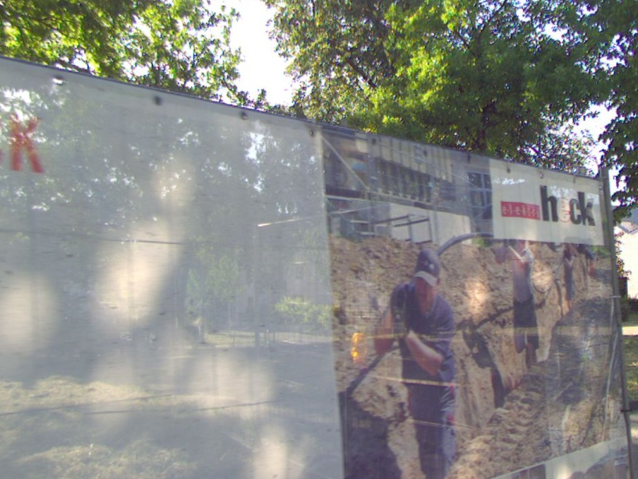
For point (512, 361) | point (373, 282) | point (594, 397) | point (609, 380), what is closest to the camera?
point (373, 282)

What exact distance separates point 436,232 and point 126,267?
965mm

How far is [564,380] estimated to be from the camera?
407 inches

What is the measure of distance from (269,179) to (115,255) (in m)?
0.41

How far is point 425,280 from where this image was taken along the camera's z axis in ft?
6.66

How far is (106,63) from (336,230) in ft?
2.32

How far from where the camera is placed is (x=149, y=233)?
1.52 metres

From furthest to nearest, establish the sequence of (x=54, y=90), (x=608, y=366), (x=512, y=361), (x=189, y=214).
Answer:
(x=512, y=361) → (x=608, y=366) → (x=189, y=214) → (x=54, y=90)

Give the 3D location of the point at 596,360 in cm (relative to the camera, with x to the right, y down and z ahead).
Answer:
(520, 218, 1284)

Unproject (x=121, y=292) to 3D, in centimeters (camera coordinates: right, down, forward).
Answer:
(-39, 10, 140)

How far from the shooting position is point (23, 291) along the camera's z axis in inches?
51.5

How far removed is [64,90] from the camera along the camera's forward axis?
5.07ft

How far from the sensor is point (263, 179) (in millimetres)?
1877

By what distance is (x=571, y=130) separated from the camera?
86.4ft

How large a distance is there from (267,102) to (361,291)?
1.76 feet

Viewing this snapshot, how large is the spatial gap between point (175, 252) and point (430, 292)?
0.86 m

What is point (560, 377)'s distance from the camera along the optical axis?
10.5 meters

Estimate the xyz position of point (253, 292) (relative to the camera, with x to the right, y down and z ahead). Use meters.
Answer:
(-0.17, 0.13, 1.82)

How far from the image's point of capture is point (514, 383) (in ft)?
33.6

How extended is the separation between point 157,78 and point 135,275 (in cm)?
46

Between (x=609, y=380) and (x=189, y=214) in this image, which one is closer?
(x=189, y=214)

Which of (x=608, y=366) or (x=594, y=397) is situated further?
(x=608, y=366)

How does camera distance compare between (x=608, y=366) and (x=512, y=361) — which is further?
(x=512, y=361)
